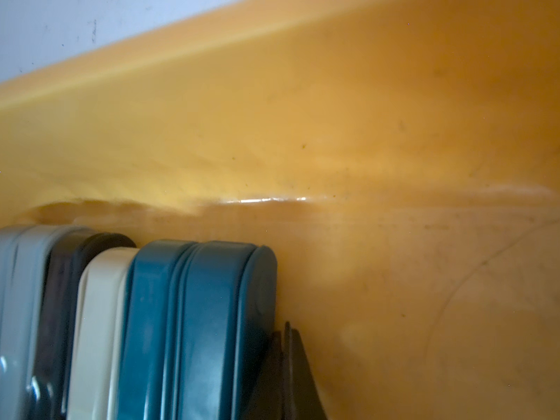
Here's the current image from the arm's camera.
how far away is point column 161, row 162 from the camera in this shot 9.4 centimetres or so.
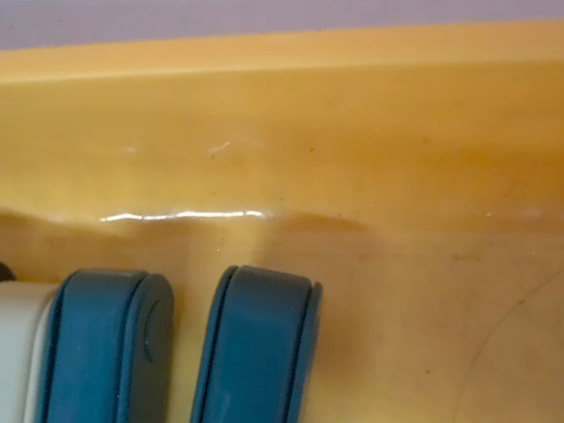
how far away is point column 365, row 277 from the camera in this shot 16.1 centimetres or so.
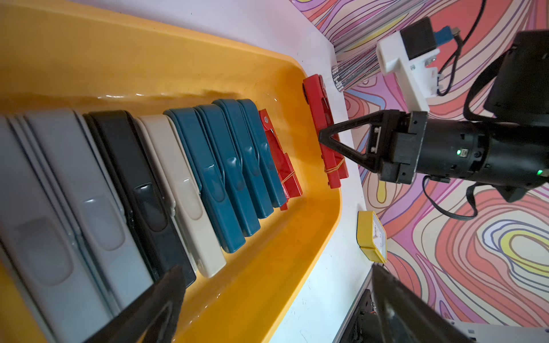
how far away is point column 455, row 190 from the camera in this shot 55.0 centimetres or so.
